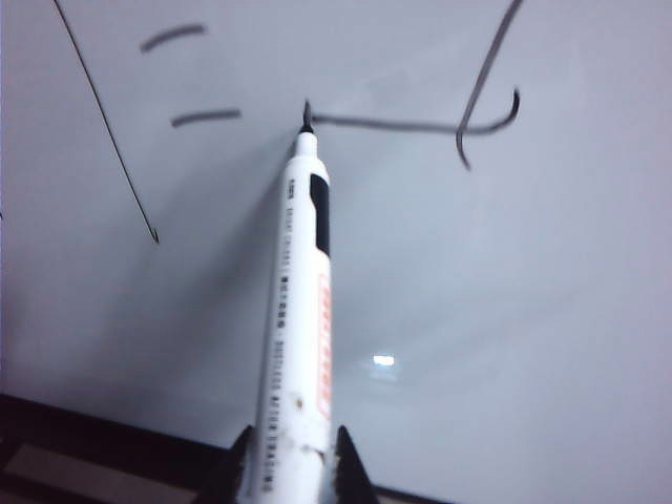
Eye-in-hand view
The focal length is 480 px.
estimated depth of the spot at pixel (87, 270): 263mm
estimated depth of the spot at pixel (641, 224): 154mm
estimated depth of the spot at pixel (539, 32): 124mm
